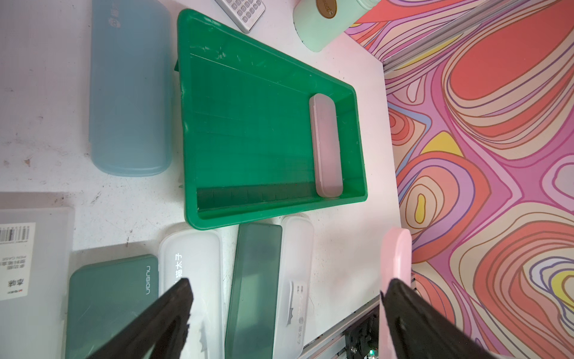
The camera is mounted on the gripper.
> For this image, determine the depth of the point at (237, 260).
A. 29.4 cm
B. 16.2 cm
A
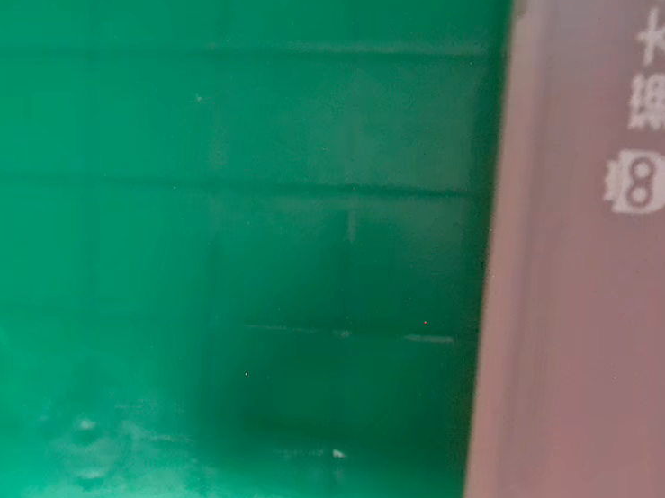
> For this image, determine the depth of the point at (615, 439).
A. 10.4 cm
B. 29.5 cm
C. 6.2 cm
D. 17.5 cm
A
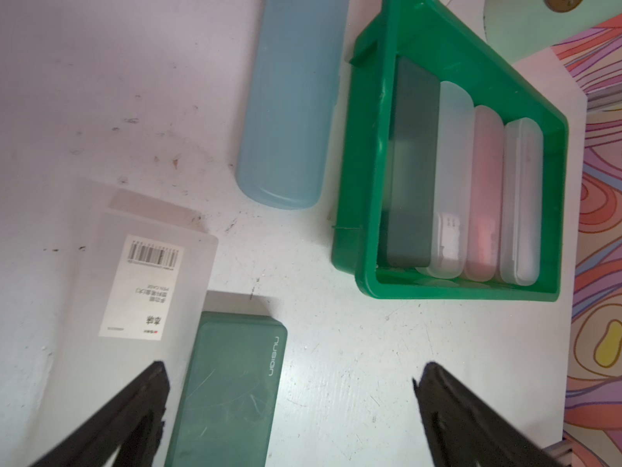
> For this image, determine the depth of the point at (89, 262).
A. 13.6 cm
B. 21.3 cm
A
